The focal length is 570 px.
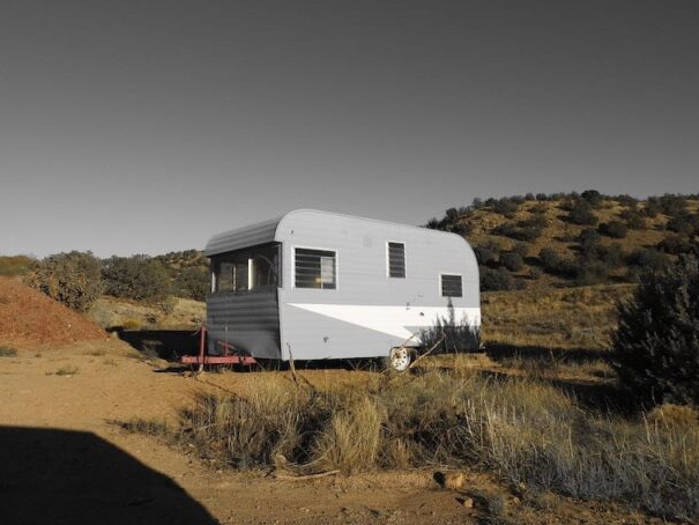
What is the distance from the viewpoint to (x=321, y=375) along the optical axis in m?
10.9

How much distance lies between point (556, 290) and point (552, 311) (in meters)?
6.55

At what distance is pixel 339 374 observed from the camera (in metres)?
10.9

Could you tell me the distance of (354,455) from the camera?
5.16 m

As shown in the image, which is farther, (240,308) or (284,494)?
(240,308)

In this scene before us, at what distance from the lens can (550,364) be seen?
1177 cm

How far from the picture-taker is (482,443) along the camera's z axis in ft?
17.5

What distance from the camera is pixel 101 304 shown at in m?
23.2

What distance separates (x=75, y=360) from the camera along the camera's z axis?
1244 cm

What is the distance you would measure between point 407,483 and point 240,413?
7.91 ft

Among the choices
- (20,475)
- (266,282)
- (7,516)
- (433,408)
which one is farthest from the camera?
(266,282)

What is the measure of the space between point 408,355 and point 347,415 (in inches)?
260

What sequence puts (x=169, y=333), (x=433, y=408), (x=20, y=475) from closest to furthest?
1. (x=20, y=475)
2. (x=433, y=408)
3. (x=169, y=333)

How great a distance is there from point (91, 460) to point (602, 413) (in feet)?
20.3

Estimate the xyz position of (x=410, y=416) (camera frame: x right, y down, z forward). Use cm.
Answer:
(67, 168, 617)

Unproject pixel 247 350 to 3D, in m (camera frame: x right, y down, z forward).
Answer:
(-1.94, 1.69, 10.75)

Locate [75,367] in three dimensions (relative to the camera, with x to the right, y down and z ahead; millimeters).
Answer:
(-5402, 2064, 11061)

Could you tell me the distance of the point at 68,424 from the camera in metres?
6.61

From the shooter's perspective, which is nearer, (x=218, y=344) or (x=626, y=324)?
(x=626, y=324)

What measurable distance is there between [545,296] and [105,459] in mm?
28543

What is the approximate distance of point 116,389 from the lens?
8.81m

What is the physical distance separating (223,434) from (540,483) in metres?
3.32

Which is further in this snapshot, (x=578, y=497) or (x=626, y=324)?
(x=626, y=324)
